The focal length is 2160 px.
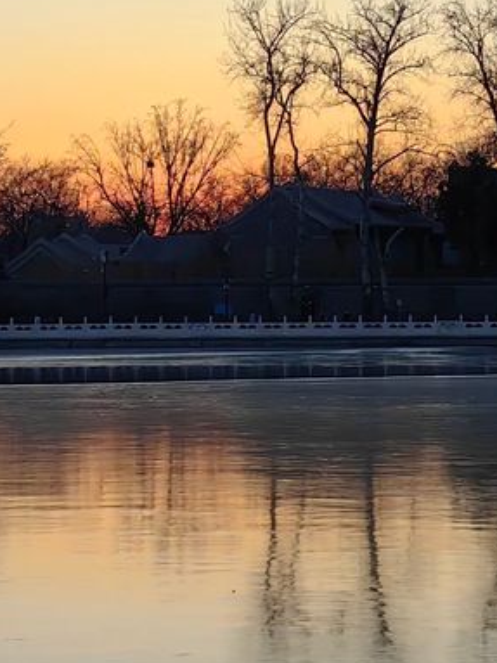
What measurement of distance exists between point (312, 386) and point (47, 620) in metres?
31.9

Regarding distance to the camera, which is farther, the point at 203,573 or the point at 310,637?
the point at 203,573

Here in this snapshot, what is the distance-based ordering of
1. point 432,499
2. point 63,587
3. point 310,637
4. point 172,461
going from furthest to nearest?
point 172,461 → point 432,499 → point 63,587 → point 310,637

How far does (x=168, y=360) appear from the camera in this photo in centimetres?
6344

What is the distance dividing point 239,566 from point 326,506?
167 inches

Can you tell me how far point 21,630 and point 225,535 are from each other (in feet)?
16.6

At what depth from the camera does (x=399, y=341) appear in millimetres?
79151

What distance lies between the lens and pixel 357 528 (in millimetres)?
18898

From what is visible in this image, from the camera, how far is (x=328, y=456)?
1060 inches

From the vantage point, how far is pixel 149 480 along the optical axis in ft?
78.7

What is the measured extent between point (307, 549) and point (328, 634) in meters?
4.08

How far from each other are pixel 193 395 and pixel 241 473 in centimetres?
1863

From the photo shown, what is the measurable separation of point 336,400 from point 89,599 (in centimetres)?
2528

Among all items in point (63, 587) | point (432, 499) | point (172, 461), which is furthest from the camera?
point (172, 461)

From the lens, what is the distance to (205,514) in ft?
66.6

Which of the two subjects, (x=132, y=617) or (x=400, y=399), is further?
(x=400, y=399)

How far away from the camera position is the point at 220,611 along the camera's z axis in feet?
47.2

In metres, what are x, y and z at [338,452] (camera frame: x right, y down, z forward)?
(1.14, 1.53, 27.50)

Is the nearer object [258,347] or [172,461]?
[172,461]

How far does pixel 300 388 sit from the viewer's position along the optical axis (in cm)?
4522

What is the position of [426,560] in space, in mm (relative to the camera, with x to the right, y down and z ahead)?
(1371, 1753, 16794)

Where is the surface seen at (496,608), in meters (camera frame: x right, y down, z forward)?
(1.63, 1.82, 14.41)

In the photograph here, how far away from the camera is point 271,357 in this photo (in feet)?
214
